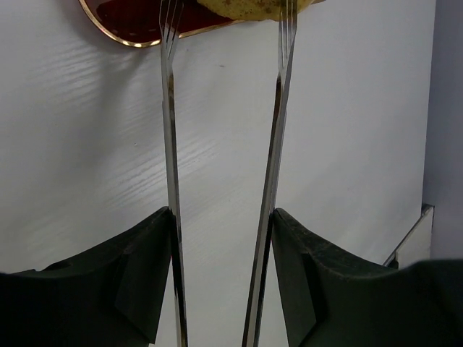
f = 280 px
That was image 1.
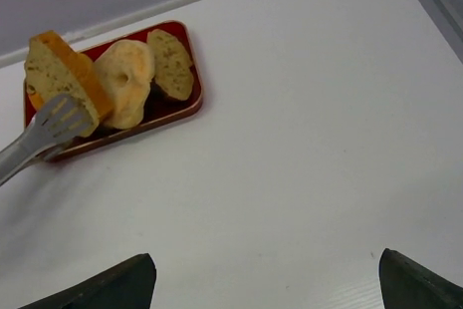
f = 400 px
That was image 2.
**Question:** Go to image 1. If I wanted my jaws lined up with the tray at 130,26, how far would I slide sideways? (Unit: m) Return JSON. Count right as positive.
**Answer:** {"right_m": -0.056}

